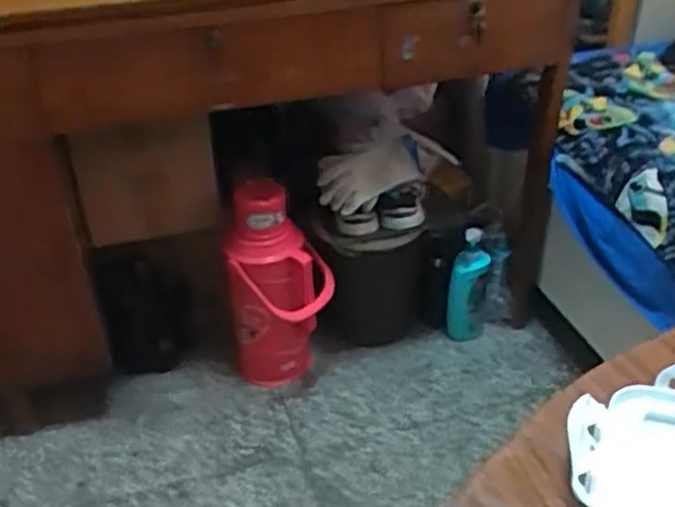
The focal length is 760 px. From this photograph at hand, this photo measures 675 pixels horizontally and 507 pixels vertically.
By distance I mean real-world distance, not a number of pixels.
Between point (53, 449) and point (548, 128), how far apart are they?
1.093 meters

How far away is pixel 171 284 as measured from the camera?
1498mm

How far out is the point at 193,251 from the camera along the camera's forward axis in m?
1.454

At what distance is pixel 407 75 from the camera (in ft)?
3.983

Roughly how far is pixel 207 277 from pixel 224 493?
1.380 ft

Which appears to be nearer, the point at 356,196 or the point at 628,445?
the point at 628,445

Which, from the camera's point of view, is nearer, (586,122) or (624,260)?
(624,260)

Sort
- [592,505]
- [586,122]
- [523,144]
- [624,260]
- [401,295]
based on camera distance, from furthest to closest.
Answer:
[401,295] → [523,144] → [586,122] → [624,260] → [592,505]

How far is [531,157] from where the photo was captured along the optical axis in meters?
1.490

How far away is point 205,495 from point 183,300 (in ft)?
1.316

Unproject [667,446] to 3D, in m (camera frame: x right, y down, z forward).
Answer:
(0.165, 0.097, 0.378)

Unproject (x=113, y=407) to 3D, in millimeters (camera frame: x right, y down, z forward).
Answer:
(-434, 299, 1475)

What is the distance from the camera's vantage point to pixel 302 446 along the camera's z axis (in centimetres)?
138.1

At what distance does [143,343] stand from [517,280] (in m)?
0.782

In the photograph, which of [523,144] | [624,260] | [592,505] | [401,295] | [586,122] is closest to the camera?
[592,505]

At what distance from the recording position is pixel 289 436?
140.2 centimetres

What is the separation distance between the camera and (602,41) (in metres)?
1.654

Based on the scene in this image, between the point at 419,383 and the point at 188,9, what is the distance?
0.811 metres

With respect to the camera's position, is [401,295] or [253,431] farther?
[401,295]

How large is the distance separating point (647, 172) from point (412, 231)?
1.422 ft

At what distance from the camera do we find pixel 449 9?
1.162m

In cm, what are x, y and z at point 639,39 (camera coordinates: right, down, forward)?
(66.6, -47.1, 167.5)

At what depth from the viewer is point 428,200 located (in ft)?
4.937
